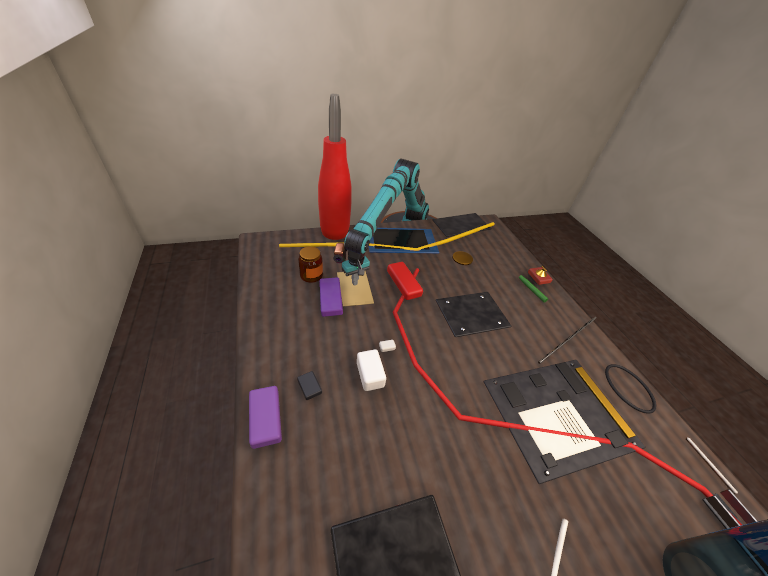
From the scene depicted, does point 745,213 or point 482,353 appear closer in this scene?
point 482,353

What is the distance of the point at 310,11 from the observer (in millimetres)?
1931

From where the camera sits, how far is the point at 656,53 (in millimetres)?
2716

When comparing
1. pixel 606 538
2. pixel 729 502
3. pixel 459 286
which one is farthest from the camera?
pixel 459 286

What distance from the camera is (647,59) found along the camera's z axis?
273.1 cm

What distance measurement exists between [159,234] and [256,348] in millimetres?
1991

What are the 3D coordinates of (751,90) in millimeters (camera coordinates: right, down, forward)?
(2469, -1327, 2221)

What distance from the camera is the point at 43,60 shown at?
171.6 centimetres

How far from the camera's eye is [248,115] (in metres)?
2.213

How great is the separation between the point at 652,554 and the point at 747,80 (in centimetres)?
304.0

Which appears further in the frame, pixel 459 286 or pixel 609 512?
pixel 459 286

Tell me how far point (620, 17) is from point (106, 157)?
3.743 m

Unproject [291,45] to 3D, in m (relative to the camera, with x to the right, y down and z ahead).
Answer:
(-0.564, -1.479, 2.016)

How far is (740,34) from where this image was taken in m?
2.238

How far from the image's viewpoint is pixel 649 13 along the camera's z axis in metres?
2.476

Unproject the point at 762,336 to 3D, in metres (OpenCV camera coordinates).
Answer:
(2.658, 0.341, 2.322)

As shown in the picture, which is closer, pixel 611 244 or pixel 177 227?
pixel 177 227

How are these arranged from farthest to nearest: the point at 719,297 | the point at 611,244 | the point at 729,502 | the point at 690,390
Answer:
the point at 611,244, the point at 719,297, the point at 690,390, the point at 729,502

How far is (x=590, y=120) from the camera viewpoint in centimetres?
299.2

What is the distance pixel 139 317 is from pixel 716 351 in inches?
161.48

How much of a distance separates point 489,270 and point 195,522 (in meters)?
1.787

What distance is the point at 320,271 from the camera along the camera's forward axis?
1.510 meters

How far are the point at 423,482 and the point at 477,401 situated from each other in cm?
34.6
